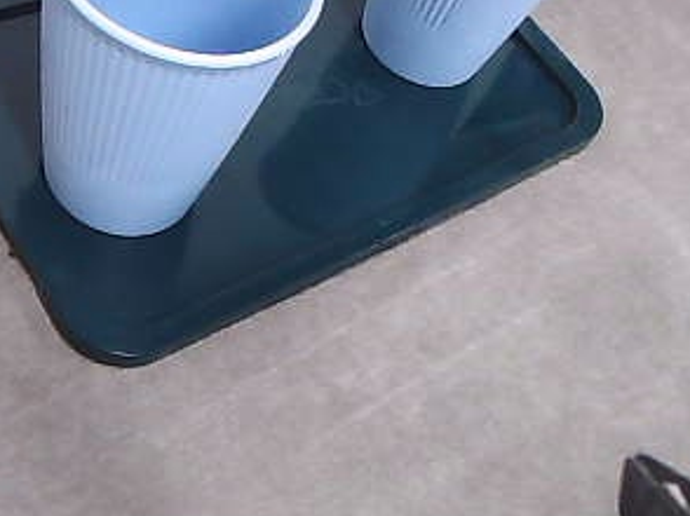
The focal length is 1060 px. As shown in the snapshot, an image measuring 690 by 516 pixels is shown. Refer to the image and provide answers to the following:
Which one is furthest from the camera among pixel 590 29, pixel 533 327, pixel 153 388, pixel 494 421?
pixel 590 29

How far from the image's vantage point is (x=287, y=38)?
299 millimetres

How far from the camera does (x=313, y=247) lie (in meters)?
0.398

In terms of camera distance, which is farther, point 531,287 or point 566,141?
point 566,141

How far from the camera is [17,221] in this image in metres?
0.359

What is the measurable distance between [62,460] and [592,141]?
10.92 inches

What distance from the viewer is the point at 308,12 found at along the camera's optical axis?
1.002ft

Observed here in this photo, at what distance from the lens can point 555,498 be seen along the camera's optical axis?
1.254 ft

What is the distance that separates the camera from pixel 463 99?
46.5 cm

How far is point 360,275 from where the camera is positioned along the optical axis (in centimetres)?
40.3

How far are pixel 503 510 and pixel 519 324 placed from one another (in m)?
0.076

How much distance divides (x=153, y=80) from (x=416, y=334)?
0.155m

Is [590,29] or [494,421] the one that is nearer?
[494,421]

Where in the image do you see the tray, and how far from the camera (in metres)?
[264,226], 0.395 metres

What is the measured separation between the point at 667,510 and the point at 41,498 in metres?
0.247

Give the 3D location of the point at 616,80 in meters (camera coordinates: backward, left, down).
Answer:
(-0.512, -0.126, -0.083)

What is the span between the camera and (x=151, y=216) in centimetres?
36.2

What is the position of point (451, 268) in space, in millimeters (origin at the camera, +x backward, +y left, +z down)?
(-420, -41, 4)
